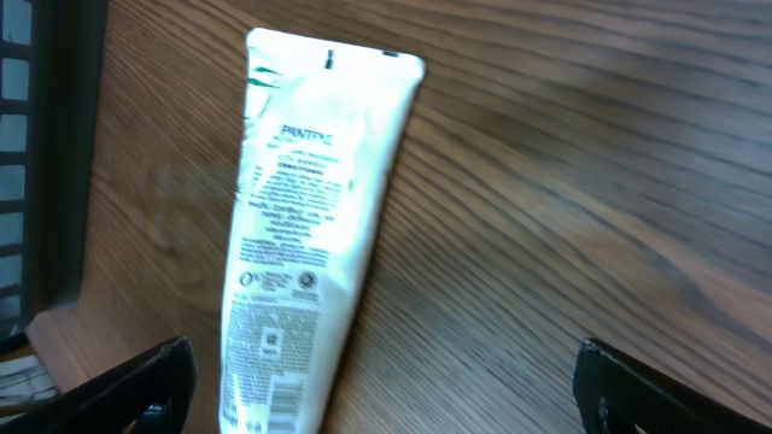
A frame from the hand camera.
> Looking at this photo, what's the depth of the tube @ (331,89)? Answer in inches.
6.5 in
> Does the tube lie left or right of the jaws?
left
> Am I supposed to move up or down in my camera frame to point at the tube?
up
